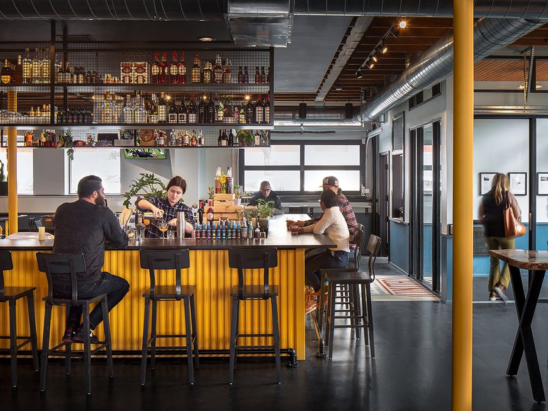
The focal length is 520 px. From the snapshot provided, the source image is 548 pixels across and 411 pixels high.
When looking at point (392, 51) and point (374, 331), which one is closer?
point (374, 331)

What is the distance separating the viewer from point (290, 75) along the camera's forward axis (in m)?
7.88

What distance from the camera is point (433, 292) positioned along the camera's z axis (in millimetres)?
7538

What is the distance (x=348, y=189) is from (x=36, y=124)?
26.8 feet

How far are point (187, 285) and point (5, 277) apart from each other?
168 cm

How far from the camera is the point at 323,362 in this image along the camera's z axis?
4667 mm

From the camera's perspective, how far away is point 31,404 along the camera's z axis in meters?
3.81

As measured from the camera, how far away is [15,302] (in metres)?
4.45

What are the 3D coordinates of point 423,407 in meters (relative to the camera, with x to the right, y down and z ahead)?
(1.06, 1.44, 3.69)

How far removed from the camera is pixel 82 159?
11.8m

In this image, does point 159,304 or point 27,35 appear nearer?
point 159,304

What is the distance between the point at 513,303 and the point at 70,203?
5617 millimetres

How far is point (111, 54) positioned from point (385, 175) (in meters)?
6.75

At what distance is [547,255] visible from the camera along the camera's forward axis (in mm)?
4245

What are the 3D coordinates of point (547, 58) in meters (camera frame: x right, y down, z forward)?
(3.59, -1.93, 6.81)

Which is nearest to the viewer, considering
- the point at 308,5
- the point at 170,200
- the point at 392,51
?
the point at 308,5

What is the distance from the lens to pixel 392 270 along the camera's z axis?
972 centimetres

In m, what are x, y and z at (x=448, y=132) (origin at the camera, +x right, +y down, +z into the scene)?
(2.31, -0.96, 6.84)

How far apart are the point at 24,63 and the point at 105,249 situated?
2592 millimetres

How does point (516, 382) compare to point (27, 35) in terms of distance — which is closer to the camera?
point (516, 382)

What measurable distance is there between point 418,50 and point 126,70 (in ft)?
12.4

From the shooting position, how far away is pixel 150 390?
13.3 ft

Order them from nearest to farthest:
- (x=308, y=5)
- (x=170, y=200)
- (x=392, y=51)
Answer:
1. (x=308, y=5)
2. (x=170, y=200)
3. (x=392, y=51)
